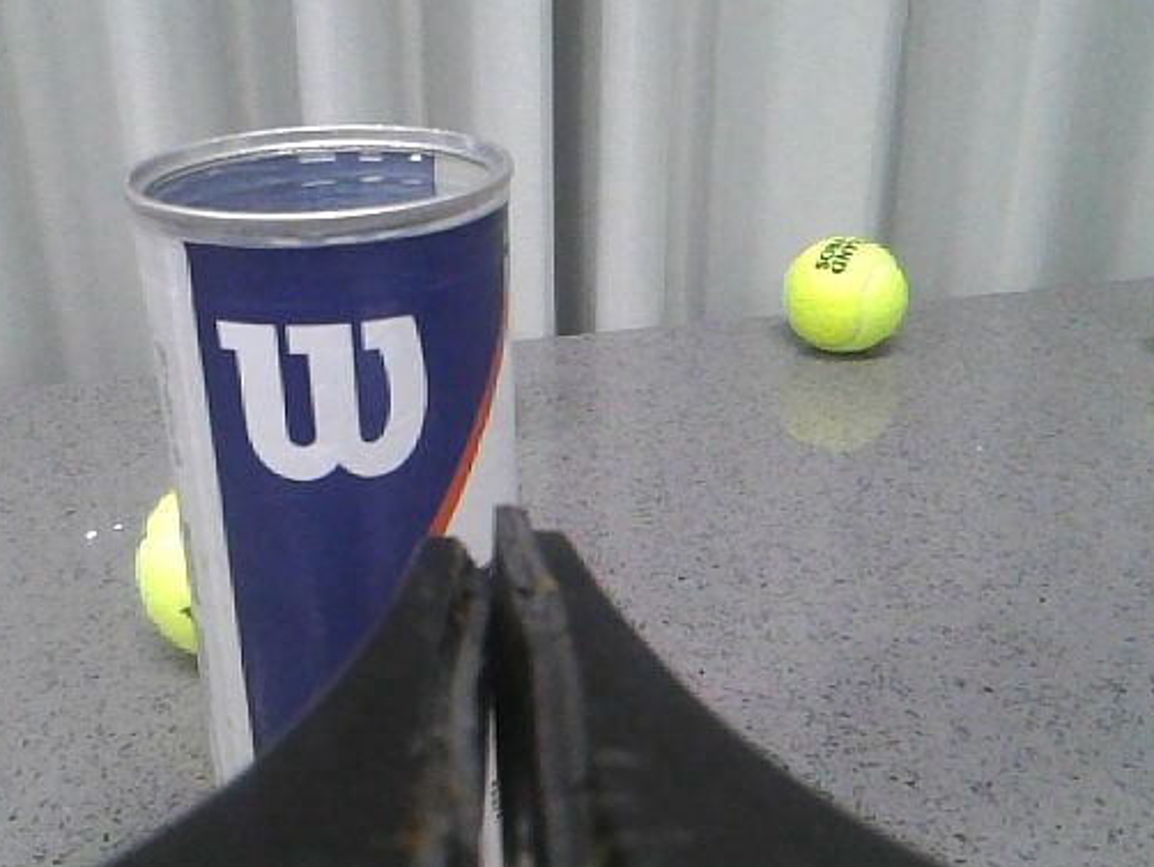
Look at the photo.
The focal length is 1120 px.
Input: Distance, the tennis can @ 325,263 to the Wilson tennis ball @ 844,288? No need to be exact.
Output: 493 mm
Input: I need the width of the Wilson tennis ball @ 844,288. No need to be exact.
Output: 65 mm
Input: Of the two, the Wilson tennis ball @ 844,288 and the tennis can, which one is farther back?
Output: the Wilson tennis ball
